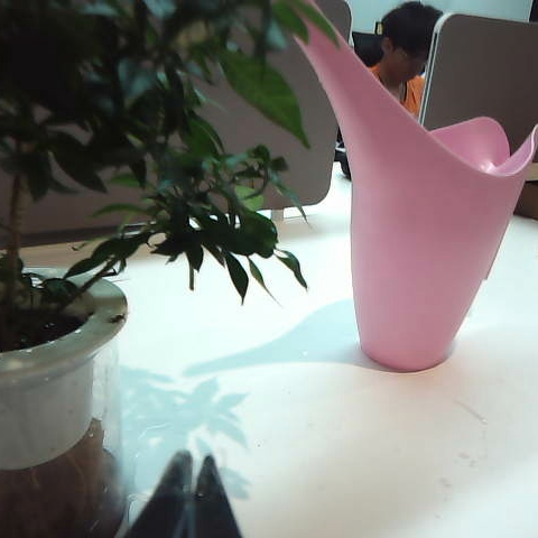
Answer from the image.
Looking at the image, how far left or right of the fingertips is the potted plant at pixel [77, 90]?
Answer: 40mm to the left
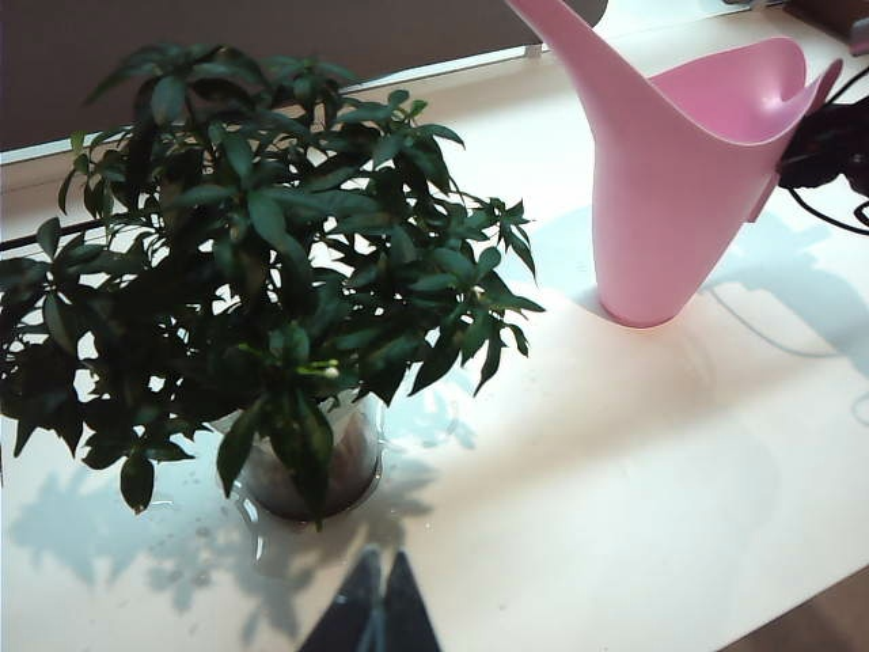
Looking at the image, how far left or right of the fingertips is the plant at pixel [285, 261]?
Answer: 43mm to the left
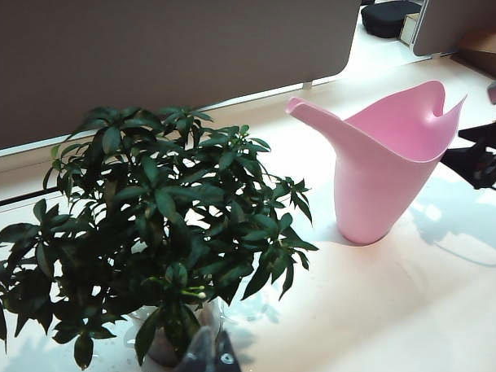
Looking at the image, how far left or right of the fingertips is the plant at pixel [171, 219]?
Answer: 37mm to the left
